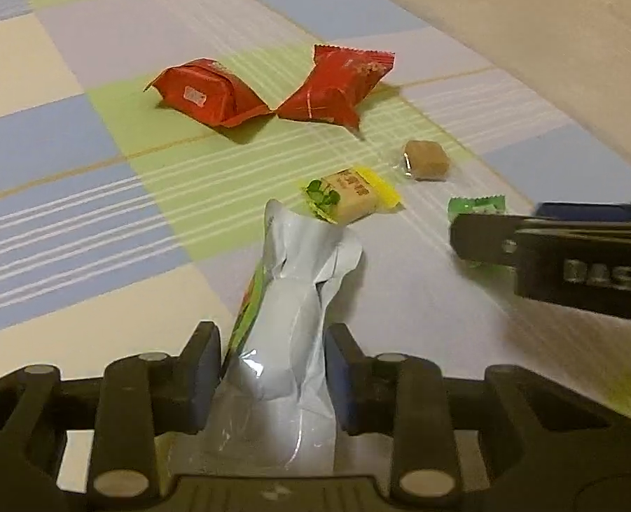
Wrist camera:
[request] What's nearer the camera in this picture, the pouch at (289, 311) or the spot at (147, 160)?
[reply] pouch at (289, 311)
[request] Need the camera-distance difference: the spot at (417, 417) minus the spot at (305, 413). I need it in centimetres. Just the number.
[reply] -5.8
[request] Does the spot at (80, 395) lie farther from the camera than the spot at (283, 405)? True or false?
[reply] false
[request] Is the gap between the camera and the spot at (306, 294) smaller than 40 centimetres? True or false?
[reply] true
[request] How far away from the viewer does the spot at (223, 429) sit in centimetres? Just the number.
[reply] 13.7
